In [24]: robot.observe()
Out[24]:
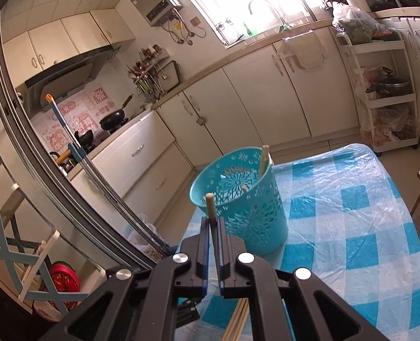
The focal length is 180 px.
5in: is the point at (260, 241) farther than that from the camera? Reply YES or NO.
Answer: YES
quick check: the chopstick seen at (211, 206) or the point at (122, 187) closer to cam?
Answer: The chopstick seen at (211, 206)
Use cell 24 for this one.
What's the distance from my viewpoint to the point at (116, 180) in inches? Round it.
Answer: Roughly 44in
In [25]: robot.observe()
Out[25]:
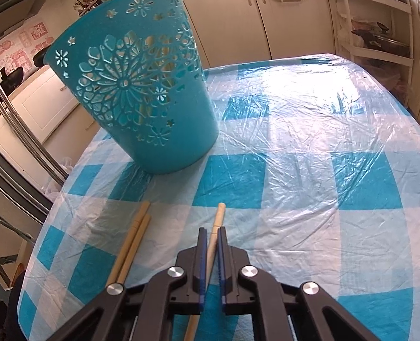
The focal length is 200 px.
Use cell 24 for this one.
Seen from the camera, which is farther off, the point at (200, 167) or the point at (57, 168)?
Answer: The point at (200, 167)
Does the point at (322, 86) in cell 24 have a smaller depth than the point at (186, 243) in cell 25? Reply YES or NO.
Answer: NO
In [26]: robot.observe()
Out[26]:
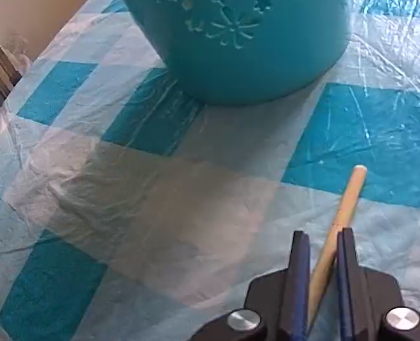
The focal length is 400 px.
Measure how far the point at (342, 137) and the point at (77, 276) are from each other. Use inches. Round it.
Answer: Roughly 5in
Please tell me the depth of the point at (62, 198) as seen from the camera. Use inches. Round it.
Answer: Roughly 8in
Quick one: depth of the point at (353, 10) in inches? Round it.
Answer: Roughly 8in
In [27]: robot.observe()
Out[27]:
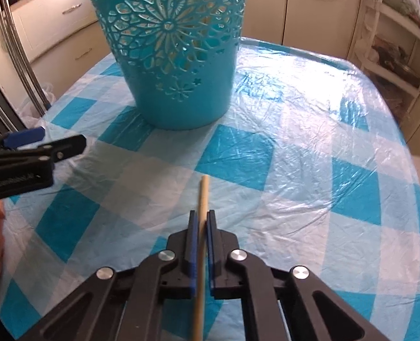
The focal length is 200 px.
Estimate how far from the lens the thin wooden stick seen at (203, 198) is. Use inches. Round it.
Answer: Roughly 5in
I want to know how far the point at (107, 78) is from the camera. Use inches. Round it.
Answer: Roughly 10in
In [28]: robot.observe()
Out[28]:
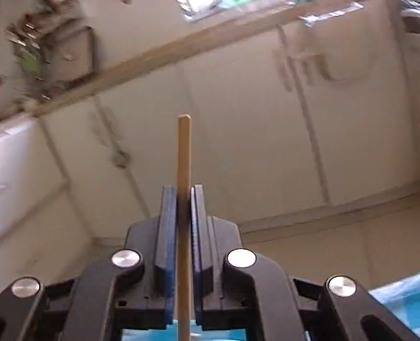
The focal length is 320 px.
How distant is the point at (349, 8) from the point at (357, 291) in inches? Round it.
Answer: Roughly 34in
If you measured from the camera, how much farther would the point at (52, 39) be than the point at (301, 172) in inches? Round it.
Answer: Roughly 18in
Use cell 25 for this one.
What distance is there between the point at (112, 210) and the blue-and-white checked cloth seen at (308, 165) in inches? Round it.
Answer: Roughly 8in
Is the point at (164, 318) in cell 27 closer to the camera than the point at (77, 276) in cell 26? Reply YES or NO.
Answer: YES
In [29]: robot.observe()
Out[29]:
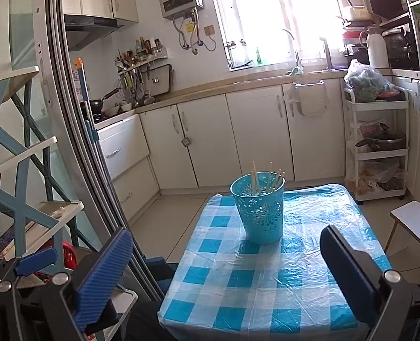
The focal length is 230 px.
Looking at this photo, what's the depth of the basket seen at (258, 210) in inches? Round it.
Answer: Roughly 21in
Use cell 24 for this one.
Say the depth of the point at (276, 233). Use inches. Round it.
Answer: Roughly 10in
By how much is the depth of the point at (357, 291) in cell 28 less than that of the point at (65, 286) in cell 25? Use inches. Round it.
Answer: 2in
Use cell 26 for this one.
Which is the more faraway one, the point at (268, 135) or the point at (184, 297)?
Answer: The point at (268, 135)
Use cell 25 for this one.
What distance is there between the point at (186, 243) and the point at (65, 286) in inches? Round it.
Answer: Roughly 6in
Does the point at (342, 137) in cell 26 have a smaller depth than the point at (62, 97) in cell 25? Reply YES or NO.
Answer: YES
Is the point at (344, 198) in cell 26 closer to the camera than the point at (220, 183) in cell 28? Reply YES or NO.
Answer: YES
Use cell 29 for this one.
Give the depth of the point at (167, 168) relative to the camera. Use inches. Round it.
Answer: Roughly 73in
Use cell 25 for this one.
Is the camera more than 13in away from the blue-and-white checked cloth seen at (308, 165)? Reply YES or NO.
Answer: NO
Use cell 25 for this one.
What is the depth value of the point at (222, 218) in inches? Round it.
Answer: Roughly 5in
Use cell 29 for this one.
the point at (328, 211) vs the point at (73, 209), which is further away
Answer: The point at (328, 211)
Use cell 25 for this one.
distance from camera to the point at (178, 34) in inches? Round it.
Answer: Roughly 4in
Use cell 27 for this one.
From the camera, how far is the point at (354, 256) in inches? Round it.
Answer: Roughly 4in
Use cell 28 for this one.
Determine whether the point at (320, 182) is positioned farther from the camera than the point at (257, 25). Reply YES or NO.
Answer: YES
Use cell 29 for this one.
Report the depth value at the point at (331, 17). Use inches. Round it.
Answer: Roughly 56in
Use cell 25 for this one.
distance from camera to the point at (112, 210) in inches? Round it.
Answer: Roughly 7in
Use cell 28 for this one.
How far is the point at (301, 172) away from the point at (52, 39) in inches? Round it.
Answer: Roughly 59in
